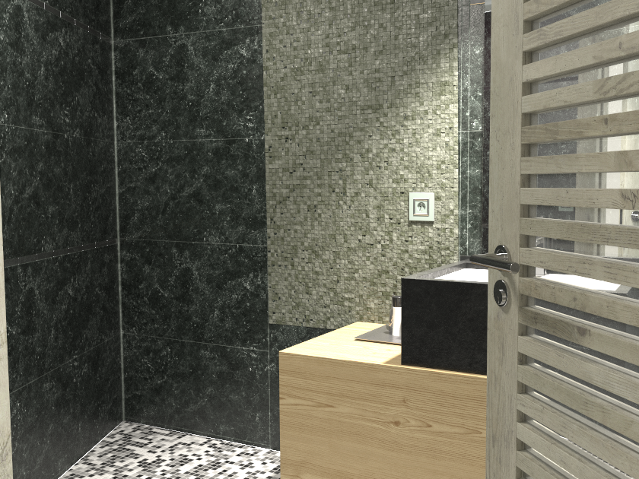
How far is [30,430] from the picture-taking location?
10.2ft

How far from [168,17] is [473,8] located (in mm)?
1734

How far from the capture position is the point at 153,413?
400 centimetres

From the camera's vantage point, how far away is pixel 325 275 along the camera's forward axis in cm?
331

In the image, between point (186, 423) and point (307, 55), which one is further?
point (186, 423)

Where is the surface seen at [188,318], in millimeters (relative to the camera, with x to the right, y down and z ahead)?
(-709, 433, 3808)

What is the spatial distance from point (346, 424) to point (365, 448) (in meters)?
0.12

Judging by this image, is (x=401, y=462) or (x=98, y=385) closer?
(x=401, y=462)

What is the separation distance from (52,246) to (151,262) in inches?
27.5

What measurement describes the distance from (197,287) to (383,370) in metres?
1.60

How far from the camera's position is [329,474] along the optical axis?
8.56ft

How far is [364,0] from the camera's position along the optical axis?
3.09 m

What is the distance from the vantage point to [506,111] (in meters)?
1.45

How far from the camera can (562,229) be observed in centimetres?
126

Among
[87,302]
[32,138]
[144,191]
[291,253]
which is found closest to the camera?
[32,138]

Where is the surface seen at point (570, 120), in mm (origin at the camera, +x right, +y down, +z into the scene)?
(479, -229, 1222)

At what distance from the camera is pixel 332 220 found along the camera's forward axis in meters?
3.27

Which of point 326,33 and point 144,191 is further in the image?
point 144,191

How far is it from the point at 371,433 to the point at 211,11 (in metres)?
2.32

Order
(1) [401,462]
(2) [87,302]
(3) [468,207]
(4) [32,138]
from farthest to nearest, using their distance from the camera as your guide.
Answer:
(2) [87,302], (4) [32,138], (3) [468,207], (1) [401,462]

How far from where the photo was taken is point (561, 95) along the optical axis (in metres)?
1.25

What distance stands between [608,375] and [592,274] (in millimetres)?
183

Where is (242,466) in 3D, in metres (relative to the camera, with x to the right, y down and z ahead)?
(-0.37, 1.12, 3.39)
